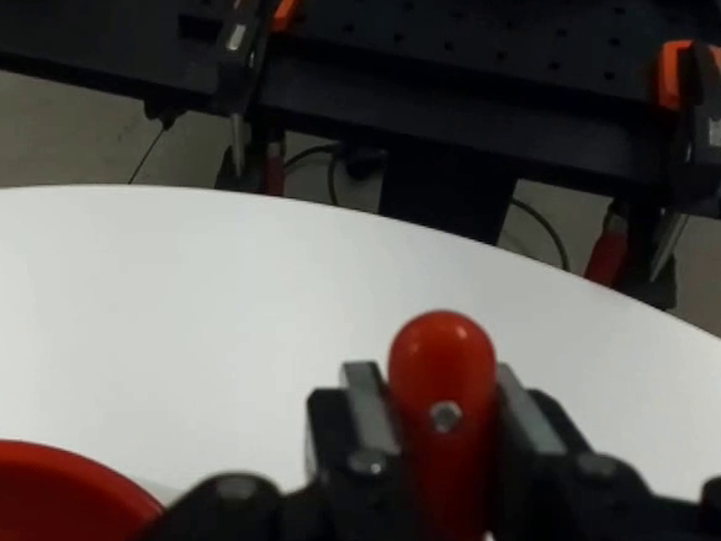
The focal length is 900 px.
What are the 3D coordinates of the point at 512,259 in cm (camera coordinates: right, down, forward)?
(6.5, -0.4, 40.7)

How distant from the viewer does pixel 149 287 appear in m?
0.383

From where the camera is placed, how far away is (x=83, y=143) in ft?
4.600

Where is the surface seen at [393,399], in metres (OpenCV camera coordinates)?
(0.006, 0.023, 0.158)

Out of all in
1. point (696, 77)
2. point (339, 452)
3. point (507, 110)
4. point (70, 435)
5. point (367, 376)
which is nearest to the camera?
point (339, 452)

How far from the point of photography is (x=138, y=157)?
139.0 cm

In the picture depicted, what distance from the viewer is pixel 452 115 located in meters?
0.448

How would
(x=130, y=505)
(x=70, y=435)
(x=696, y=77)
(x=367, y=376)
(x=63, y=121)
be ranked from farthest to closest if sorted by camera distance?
(x=63, y=121) > (x=696, y=77) > (x=70, y=435) > (x=130, y=505) > (x=367, y=376)

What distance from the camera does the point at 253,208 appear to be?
411mm

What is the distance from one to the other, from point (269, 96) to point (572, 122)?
0.146 meters

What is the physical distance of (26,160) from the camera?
1.374 metres

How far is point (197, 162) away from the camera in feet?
4.556

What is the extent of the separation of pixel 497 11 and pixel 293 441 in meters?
0.255

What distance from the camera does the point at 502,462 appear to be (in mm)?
155

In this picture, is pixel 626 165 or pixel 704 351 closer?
pixel 704 351

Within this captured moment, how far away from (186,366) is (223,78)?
0.135m

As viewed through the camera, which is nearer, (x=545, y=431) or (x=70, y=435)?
(x=545, y=431)

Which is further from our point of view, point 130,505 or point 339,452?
point 130,505

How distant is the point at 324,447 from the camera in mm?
138

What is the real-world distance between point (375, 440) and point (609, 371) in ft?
0.849

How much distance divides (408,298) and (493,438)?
232 millimetres

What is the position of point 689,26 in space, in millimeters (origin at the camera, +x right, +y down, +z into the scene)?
(161, -120, 480)

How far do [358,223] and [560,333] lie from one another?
0.099 m
